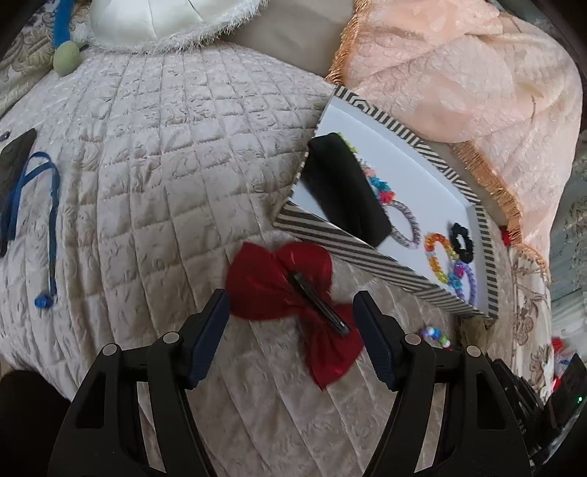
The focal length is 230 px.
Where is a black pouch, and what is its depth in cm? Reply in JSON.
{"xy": [348, 195], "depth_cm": 17.3}
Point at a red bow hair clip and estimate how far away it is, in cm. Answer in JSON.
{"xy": [285, 297], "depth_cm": 13.7}
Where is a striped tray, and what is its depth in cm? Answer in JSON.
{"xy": [341, 245], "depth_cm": 16.3}
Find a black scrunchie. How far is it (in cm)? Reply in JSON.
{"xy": [462, 242], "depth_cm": 27.9}
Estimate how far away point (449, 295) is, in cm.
17.4
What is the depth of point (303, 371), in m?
0.135
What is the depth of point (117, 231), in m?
0.127
